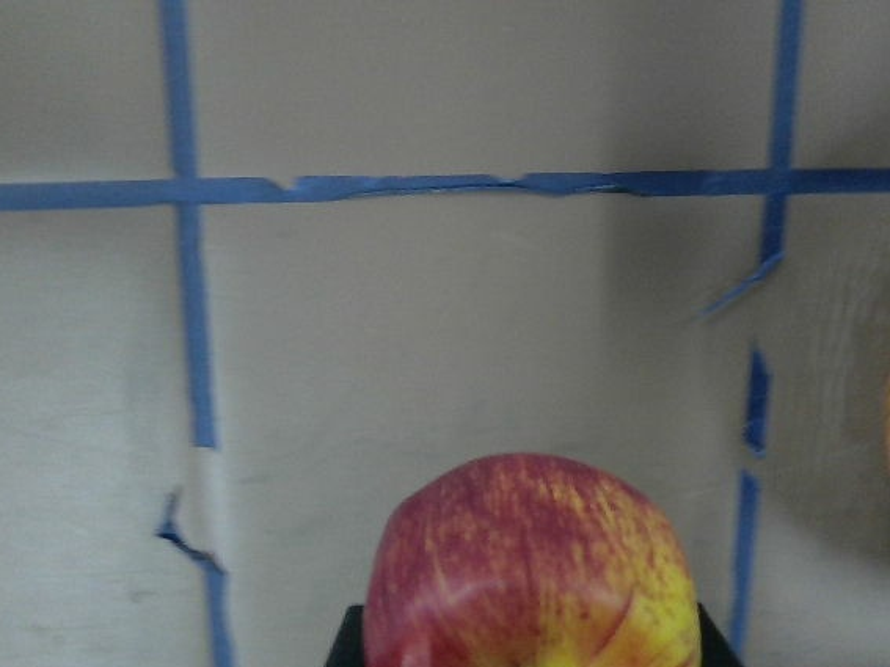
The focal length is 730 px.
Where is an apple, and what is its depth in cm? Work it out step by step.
Location: (532, 608)
Endpoints: (366, 603), (696, 603)
Apparent size = 696 − 366 = 330 px
Actual size ≈ 5.8 cm
Distance = focal length × actual size / apparent size = 730 × 5.8 / 330 = 12.8 cm
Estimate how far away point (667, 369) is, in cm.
31.2
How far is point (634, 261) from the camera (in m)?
0.300
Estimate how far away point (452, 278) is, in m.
0.295
